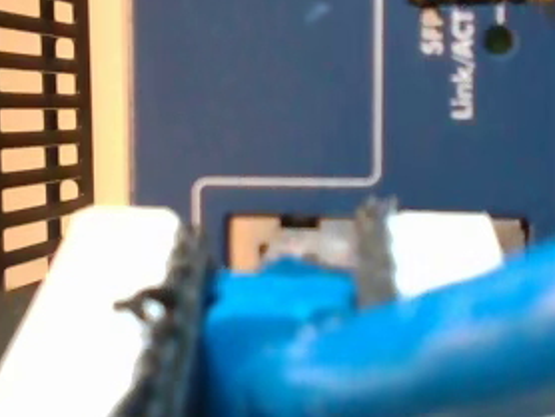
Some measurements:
> Can you tell me whether the surface at (x=46, y=72) or the surface at (x=412, y=122) is closer to the camera?
surface at (x=412, y=122)
> how far away is the surface at (x=502, y=170) from the camera in this shot
Use metres. Leave out the unit.
0.099
> From the camera, how far is the surface at (x=286, y=248), in metres? Leave out the unit.
0.103
> Compute the depth of the surface at (x=132, y=352) in camera coordinates. Use metres. Leave out the unit.
0.084
> Could you tell me how far apart the surface at (x=46, y=72) and the surface at (x=286, y=248) really are, in metres? Leave out the unit.
0.393
